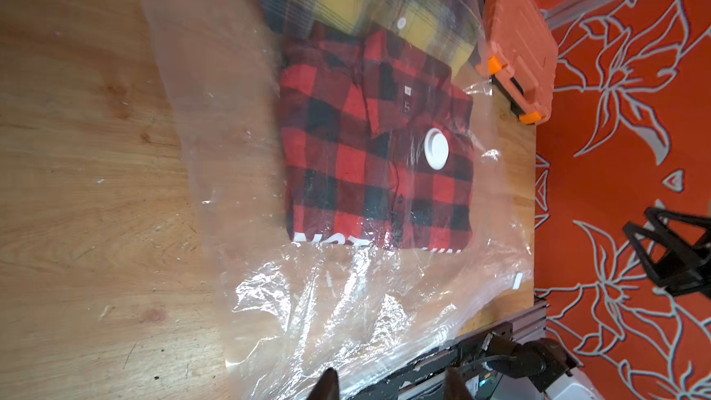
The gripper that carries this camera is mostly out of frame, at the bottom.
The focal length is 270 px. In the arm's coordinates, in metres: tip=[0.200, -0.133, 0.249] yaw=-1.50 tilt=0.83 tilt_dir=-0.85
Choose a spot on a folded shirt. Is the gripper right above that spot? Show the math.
Folded shirt: at (353, 182)
Spot straight below the gripper: (235, 282)
Error right in the image ≈ 0.117 m
Error up in the image ≈ 0.100 m
Image right, in the arm's axes = (cos(yaw), sin(yaw)) = (cos(-1.50), sin(-1.50)) = (0.071, -0.997)
Image up, in the arm's axes = (-sin(yaw), cos(yaw)) = (0.997, 0.071)
Move = error right * image right + error up * image up = 0.117 * (0.071, -0.997) + 0.100 * (0.997, 0.071) = (0.108, -0.110) m
Target = tip + move = (0.200, -0.133) + (0.108, -0.110) = (0.308, -0.243) m
Distance to move = sqrt(0.108^2 + (-0.110)^2) = 0.154 m
Lined up (within 0.02 m)? 0.154 >= 0.02, so no
